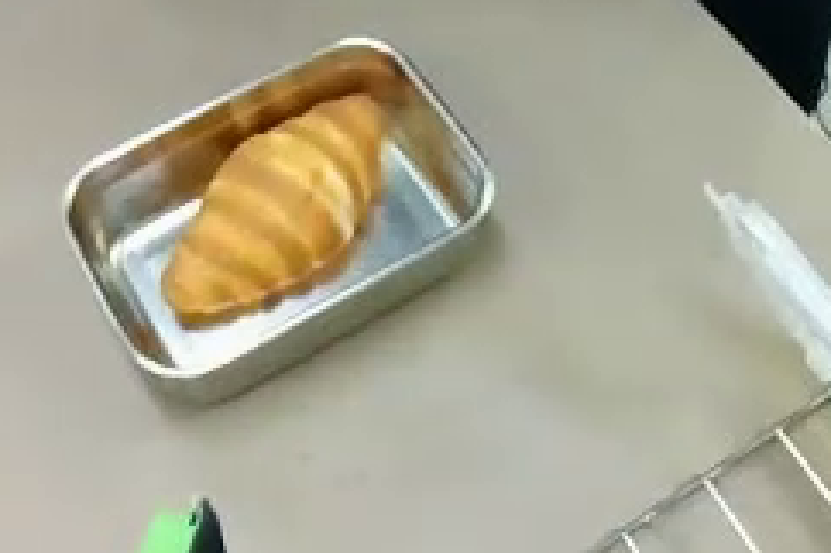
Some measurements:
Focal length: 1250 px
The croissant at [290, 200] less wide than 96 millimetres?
yes
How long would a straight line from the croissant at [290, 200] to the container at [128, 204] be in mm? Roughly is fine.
86
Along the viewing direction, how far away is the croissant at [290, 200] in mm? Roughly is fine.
580
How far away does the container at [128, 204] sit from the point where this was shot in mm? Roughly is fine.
599
